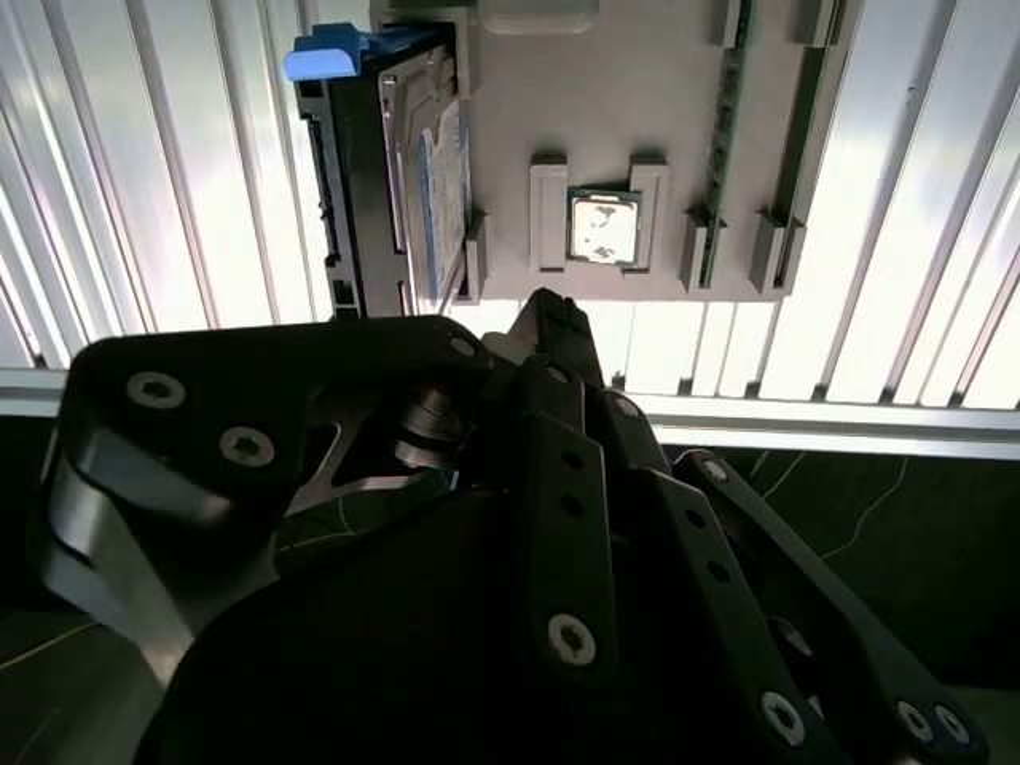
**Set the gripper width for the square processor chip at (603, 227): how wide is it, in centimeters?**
3 cm

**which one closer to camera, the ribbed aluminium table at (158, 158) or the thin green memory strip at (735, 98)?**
the thin green memory strip

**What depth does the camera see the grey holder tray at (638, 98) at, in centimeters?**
29 cm

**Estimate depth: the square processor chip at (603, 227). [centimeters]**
31 cm

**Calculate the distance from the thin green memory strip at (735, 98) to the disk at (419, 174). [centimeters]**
16 cm

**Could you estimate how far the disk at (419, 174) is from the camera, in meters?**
0.19 m

